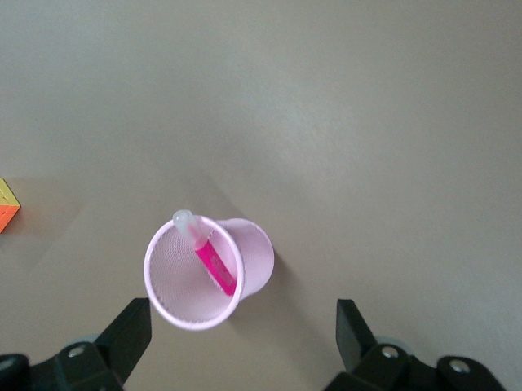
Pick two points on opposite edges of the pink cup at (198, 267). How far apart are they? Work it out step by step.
True size ≈ 11.7 cm
Edge pixels: (155, 305), (252, 222)
Size in pixels = √((252 − 155)² + (305 − 222)²) = 128 px
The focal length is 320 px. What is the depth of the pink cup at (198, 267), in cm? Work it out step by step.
Depth = focal length × true size ÷ size in pixels = 320 × 11.7 ÷ 128 = 29.2 cm
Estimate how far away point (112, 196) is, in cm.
39.3
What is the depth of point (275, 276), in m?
0.32
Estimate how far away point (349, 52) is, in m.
0.31
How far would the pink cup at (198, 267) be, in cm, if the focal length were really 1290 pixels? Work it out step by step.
Depth = focal length × true size ÷ size in pixels = 1290 × 11.7 ÷ 128 = 117.9 cm
